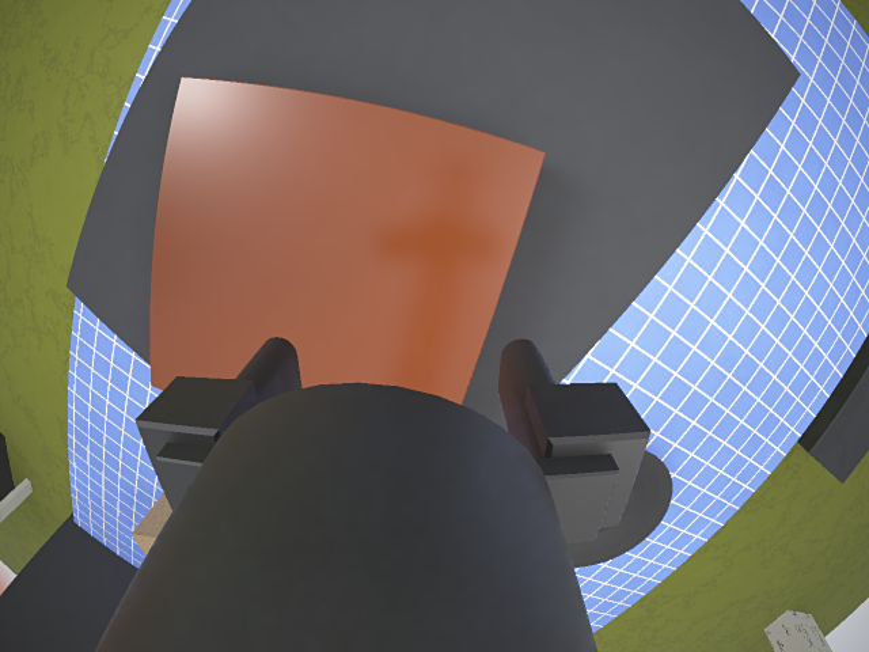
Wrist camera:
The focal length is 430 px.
(1) Gripper-to-box at (330, 238) alignment offset, please. Reply in plain English.
Solution: You'd go 0.046 metres left and 0.020 metres up.
(2) How much approach distance remains between the fingertips and the box at (330, 238)? Reply in plain English.
Solution: 0.118 metres in the pointing direction.
(3) From the wrist camera view, how far is the point at (515, 223) from the fingertips? Reply in plain English.
Solution: That's about 0.128 metres.
(4) Alignment to the point at (560, 203), two components please: lateral and vertical. Reply in plain English.
Solution: That's 0.092 metres right and 0.037 metres up.
